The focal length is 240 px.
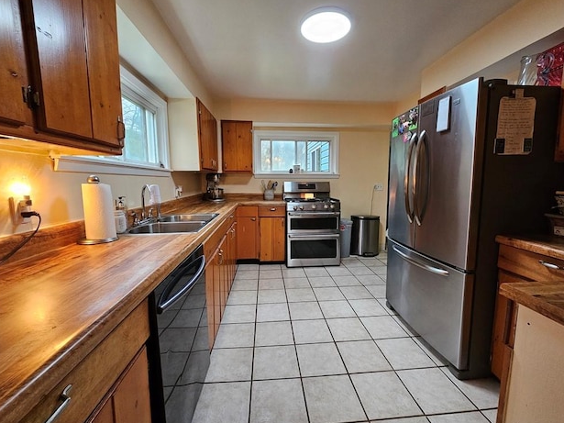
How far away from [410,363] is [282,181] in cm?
297

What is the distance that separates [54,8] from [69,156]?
66 centimetres

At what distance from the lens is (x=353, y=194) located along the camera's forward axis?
13.7ft

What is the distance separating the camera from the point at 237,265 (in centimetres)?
351

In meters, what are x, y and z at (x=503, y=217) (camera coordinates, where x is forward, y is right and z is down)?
(1.39, 1.28, 0.03)

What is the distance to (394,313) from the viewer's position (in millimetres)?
2213

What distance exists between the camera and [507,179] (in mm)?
1374

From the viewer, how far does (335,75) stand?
2795mm

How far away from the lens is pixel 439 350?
5.29 feet

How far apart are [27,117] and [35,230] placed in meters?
0.54

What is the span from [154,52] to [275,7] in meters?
0.91

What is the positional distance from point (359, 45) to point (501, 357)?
2511mm

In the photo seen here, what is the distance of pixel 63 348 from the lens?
1.54 feet

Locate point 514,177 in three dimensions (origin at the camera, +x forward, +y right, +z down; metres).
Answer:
(1.38, 1.34, -0.19)

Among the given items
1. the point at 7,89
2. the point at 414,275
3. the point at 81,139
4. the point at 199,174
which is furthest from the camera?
the point at 199,174

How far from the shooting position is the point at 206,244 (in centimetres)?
156

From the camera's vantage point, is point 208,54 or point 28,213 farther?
point 208,54

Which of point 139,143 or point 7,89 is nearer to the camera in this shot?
point 7,89

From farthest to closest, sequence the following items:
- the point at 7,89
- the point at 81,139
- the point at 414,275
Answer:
the point at 414,275
the point at 81,139
the point at 7,89

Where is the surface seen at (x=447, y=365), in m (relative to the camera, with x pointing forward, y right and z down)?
(1.60, 1.09, 1.01)

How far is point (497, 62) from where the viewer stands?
183 centimetres

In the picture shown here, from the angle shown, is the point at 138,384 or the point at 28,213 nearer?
the point at 138,384

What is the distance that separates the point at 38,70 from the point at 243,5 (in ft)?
4.78
